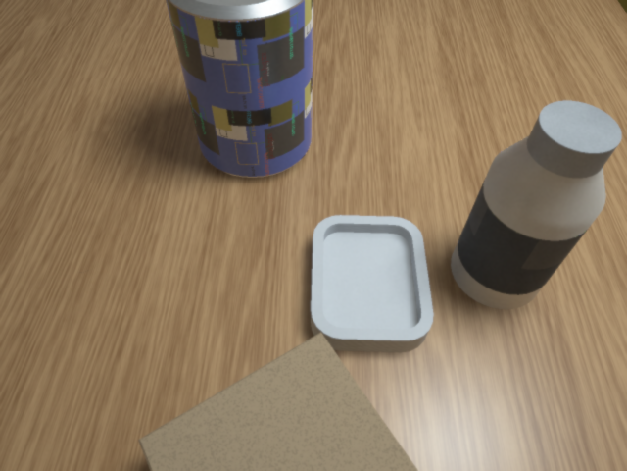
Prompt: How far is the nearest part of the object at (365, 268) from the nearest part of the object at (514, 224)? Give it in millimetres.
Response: 17 mm.

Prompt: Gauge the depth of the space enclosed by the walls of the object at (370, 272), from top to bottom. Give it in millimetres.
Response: 8 mm.

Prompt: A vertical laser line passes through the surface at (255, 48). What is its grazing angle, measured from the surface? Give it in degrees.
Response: 0 deg.

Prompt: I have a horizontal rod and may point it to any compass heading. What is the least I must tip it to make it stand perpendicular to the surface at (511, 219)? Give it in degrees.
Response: 0 deg.

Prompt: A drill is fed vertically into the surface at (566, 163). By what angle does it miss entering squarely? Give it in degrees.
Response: 90 deg.

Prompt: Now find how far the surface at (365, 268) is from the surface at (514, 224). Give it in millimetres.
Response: 82 mm.

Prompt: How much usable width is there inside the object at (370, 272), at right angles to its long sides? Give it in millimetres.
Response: 48 mm.

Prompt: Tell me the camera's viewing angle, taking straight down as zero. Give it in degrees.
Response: 37 deg.

